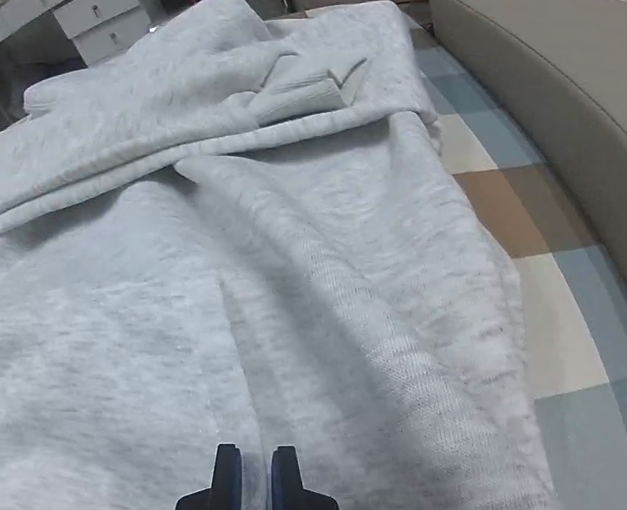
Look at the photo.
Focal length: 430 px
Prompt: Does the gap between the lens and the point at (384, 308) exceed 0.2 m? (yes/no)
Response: No

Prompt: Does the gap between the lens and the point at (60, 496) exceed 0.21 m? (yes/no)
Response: No

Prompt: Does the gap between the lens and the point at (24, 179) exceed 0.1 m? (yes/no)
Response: Yes

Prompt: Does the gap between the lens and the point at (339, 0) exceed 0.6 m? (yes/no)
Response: Yes

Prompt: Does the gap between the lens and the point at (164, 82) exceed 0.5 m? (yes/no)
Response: No

